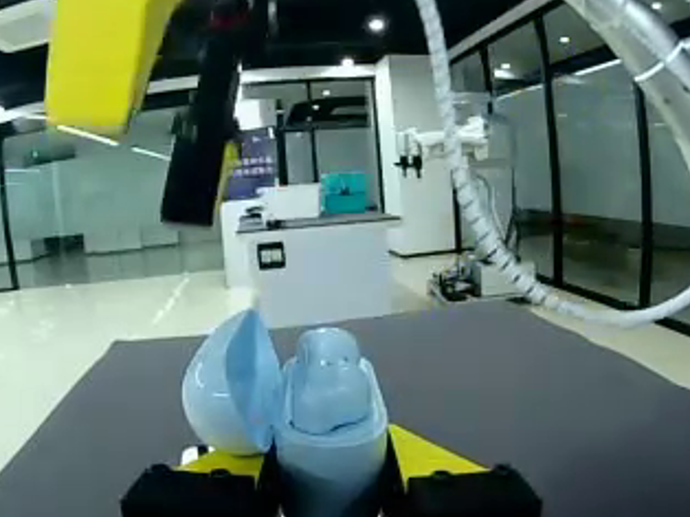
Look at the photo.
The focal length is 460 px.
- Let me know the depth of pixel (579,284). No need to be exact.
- Approximately 325 cm
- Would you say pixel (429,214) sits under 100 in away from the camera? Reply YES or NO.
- NO
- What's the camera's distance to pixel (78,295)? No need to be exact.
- Approximately 410 cm
